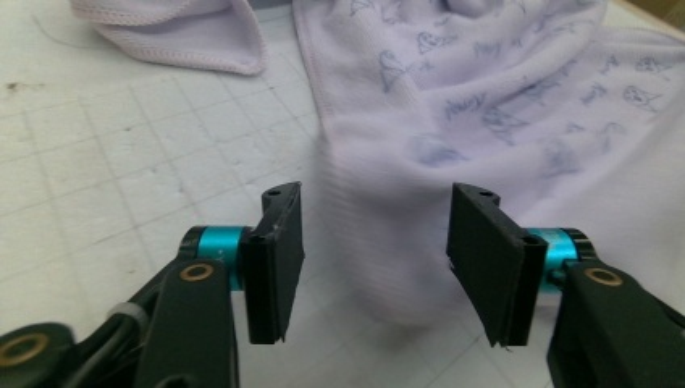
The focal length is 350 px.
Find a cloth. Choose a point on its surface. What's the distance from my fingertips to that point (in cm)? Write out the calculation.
Where the fingertips would meet: pixel (372, 217), depth ≈ 11.4 cm
Cloth: pixel (197, 34), depth ≈ 18.5 cm
Forward = object depth − fingertip depth = 18.5 − 11.4 = 7.1 cm
Right of the fingertips ≈ -8.6 cm
Down from the fingertips ≈ -9.2 cm
Total distance = √(forward² + right² + down²) = √(7.1² + (-8.6)² + (-9.2)²) = 14.5 cm
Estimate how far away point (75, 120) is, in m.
0.142
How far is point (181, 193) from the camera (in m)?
0.132
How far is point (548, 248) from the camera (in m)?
0.075
